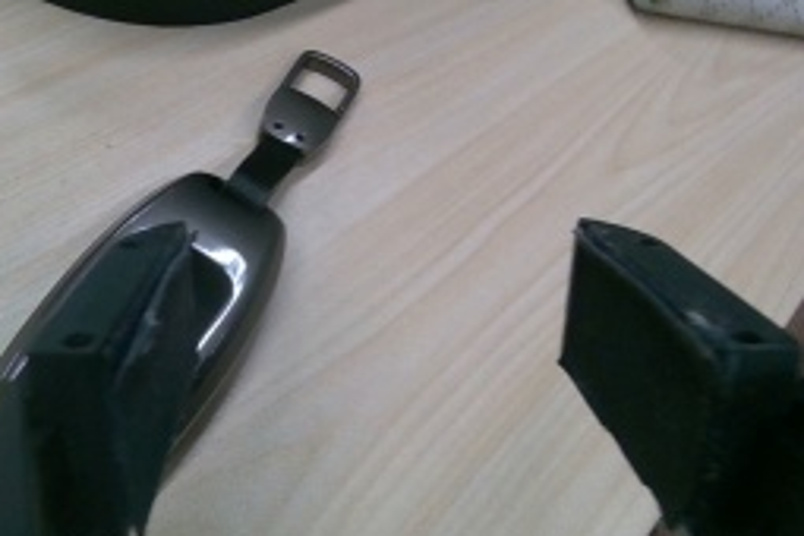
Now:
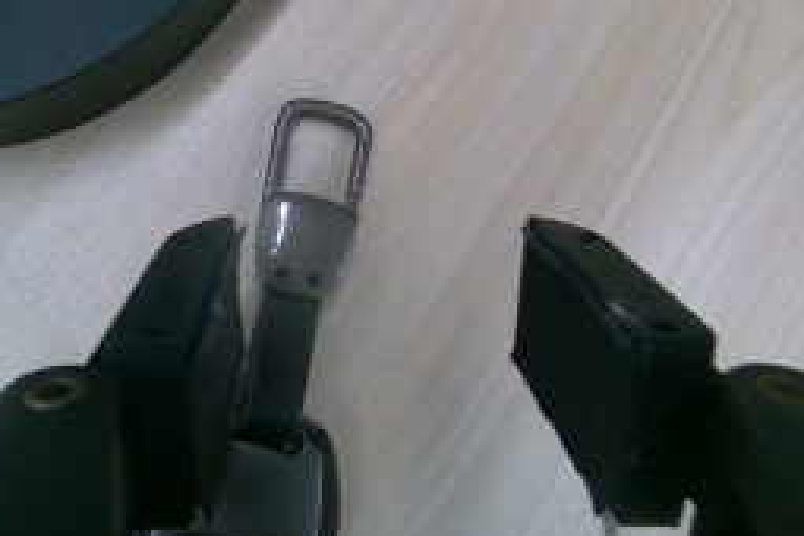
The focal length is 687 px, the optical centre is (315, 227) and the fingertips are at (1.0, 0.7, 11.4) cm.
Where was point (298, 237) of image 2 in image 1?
[295, 112]
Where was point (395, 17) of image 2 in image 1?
[390, 42]
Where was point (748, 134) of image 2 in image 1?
[629, 182]
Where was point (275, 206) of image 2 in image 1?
[284, 93]
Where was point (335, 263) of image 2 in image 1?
[317, 139]
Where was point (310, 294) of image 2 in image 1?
[294, 146]
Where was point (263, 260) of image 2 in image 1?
[267, 115]
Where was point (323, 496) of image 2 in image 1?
[265, 254]
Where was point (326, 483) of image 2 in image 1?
[270, 250]
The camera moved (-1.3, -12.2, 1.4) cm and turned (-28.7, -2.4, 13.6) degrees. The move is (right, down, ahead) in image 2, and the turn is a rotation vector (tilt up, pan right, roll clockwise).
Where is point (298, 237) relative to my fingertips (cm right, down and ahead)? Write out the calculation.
Same point in image 1: (295, 112)
Lens distortion: small
With the camera's turn undone = (295, 112) rotated by (28.7, 2.4, -13.6) degrees = (241, -302)
Shift in y = -302 - 237 = -539 px
Pixels from centre = -302 - 227 = -529 px
Depth = (focal length * move down - pixels from centre * move ahead) / shift = (687 * (-12.2) - (-529) * 1.4) / (-539) = (-8381.4 - (-740.6)) / (-539) = -7640.8 / (-539) = 14.2 cm
Right of the camera = (x - centre x) * depth / focal length = (298 - 315) * 14.2 / 687 = -0.4 cm
Down from the camera = (y - centre y) * depth / focal length = (237 - 227) * 14.2 / 687 = 0.2 cm
Offset = (right, down, depth) - fingertips = (-0.4, 0.2, 14.2) - (1.0, 0.7, 11.4) = (-1.4, -0.5, 2.8) cm
Between the fingers? no
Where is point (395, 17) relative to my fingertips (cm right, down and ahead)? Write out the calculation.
Same point in image 1: (390, 42)
Lens distortion: small
With the camera's turn undone = (390, 42) rotated by (28.7, 2.4, -13.6) degrees = (338, -454)
Shift in y = -454 - 17 = -471 px
Pixels from centre = -454 - 227 = -681 px
Depth = (focal length * move down - pixels from centre * move ahead) / shift = (687 * (-12.2) - (-681) * 1.4) / (-471) = (-8381.4 - (-953.4)) / (-471) = -7428 / (-471) = 15.8 cm
Right of the camera = (x - centre x) * depth / focal length = (395 - 315) * 15.8 / 687 = 1.8 cm
Down from the camera = (y - centre y) * depth / focal length = (17 - 227) * 15.8 / 687 = -4.8 cm
Offset = (right, down, depth) - fingertips = (1.8, -4.8, 15.8) - (1.0, 0.7, 11.4) = (0.8, -5.5, 4.4) cm
Between the fingers? no
